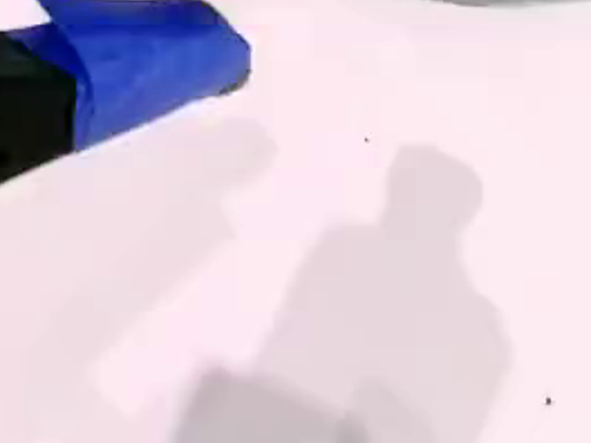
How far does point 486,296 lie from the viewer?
12.6cm

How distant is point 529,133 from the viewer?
12.4 cm

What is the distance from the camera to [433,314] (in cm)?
13.1

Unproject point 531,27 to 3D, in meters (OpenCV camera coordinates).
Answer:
(0.034, -0.028, 0.124)

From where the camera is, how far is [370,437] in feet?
0.446

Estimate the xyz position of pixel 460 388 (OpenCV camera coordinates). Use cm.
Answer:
(2.3, 2.3, 12.8)

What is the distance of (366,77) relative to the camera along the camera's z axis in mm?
139

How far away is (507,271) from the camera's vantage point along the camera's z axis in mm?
125

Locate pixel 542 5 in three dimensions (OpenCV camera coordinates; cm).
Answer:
(3.5, -3.1, 12.3)

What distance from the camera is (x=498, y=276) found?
0.412 feet

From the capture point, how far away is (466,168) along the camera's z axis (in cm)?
12.9

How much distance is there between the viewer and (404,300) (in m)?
0.134
